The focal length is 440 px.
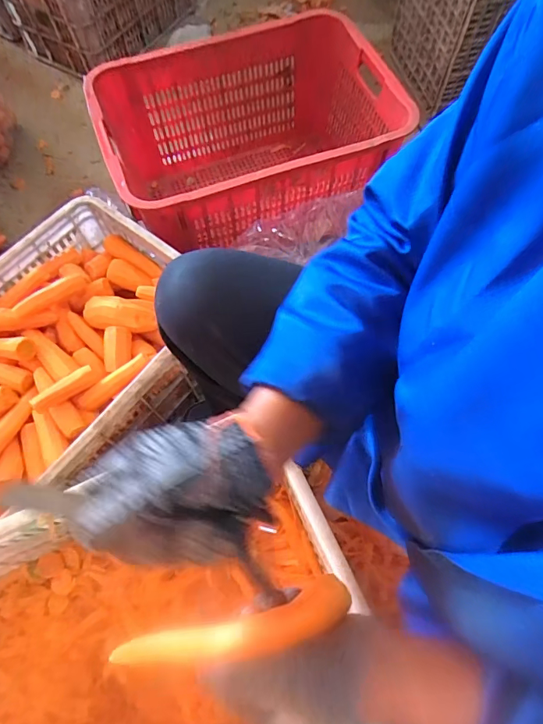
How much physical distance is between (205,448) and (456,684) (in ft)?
0.715

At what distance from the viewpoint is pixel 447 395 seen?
10.14 inches

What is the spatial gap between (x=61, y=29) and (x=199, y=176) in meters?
0.781

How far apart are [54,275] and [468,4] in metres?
1.059

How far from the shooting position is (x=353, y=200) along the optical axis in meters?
0.912

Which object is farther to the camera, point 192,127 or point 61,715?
point 192,127

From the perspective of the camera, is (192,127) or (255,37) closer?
(255,37)

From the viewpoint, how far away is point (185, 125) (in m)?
1.178

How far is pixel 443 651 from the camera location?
29.5 centimetres

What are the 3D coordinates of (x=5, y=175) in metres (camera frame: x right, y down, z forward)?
(-0.782, -0.551, 1.282)

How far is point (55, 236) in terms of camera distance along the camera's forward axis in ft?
2.747

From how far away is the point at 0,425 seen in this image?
0.680 meters

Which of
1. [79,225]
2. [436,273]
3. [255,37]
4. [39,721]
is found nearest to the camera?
[436,273]

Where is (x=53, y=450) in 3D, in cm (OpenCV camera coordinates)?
(-34.8, 14.1, 69.9)

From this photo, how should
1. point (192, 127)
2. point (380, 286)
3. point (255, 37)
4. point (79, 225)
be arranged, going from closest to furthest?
point (380, 286)
point (79, 225)
point (255, 37)
point (192, 127)

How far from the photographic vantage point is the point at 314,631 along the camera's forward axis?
0.317 meters

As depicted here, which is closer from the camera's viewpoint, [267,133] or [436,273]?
[436,273]

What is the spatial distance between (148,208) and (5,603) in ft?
2.377

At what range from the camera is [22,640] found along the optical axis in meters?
0.706

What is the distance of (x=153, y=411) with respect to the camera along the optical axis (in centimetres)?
77.6

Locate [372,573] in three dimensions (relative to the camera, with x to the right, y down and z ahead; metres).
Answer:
(0.177, 0.371, 0.776)

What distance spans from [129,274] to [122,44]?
1.254 meters

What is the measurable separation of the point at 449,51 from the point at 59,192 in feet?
3.742
